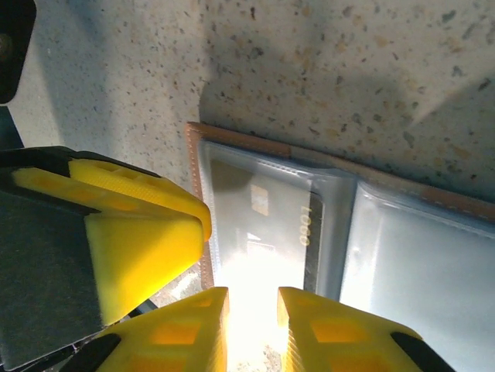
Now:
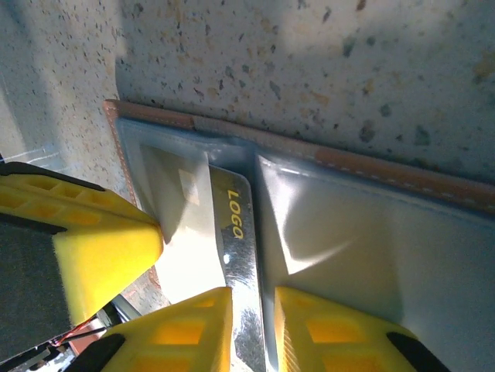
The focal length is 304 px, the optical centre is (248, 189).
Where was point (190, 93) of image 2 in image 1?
[303, 130]
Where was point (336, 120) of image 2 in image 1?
[474, 171]
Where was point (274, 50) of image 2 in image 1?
[416, 107]
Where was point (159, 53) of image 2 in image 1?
[273, 93]
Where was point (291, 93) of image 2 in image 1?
[427, 144]
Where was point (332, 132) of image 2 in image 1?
[467, 181]
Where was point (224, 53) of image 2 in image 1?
[355, 102]
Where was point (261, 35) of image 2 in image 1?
[403, 92]
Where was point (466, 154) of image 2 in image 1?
out of view
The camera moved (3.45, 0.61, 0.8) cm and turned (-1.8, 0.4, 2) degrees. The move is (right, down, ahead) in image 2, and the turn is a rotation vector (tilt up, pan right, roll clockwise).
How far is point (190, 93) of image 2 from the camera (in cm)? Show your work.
Match in image 1: (303, 130)
Lens distortion: small
With the camera's turn undone = (303, 130) rotated by (1.8, -0.4, -2) degrees = (299, 118)
Disparity in x = 299 − 190 = 109 px
Pixels from centre = 299 − 248 = 51 px
Depth = (focal length × move right − pixels from centre × move ahead) ÷ disparity = (304 × 3.45 − 51 × 0.8) ÷ 109 = (1048.8 − 40.8) ÷ 109 = 1008 ÷ 109 = 9.2 cm
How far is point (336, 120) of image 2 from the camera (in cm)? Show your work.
Match in image 1: (474, 171)
Lens distortion: small
With the camera's turn undone = (474, 171) rotated by (1.8, -0.4, -2) degrees = (470, 154)
Disparity in x = 470 − 336 = 134 px
Pixels from centre = 470 − 248 = 222 px
Depth = (focal length × move right − pixels from centre × move ahead) ÷ disparity = (304 × 3.45 − 222 × 0.8) ÷ 134 = (1048.8 − 177.6) ÷ 134 = 871.2 ÷ 134 = 6.5 cm
